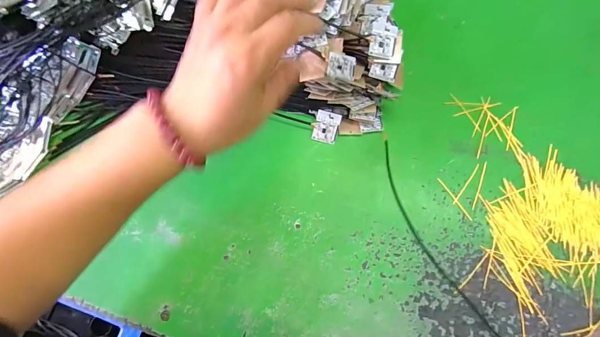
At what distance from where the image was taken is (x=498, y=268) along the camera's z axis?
0.311 m

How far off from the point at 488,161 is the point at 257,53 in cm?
27.2

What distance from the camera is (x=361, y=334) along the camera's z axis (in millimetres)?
298

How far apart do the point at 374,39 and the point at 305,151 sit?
12.9 centimetres

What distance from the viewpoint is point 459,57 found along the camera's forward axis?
1.234 ft

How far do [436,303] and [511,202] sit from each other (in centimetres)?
12.8

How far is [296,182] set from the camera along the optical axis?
13.20 inches

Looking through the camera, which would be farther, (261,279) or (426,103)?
(426,103)

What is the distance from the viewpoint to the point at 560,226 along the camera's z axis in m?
0.318

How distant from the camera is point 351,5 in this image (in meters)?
0.306

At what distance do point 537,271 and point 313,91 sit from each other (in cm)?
28.1

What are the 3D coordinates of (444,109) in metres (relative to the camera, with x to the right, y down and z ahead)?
(0.158, -0.064, 0.352)

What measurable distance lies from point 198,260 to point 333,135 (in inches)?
7.47

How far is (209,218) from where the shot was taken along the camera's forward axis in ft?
1.068

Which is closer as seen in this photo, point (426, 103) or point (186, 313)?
point (186, 313)

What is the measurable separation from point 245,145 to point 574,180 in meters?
0.342

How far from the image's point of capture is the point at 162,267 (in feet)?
1.052

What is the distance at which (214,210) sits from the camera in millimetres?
327

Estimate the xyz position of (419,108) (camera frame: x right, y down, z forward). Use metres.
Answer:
(0.132, -0.066, 0.353)

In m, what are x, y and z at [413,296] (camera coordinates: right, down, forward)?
(0.109, 0.123, 0.307)

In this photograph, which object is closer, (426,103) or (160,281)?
(160,281)
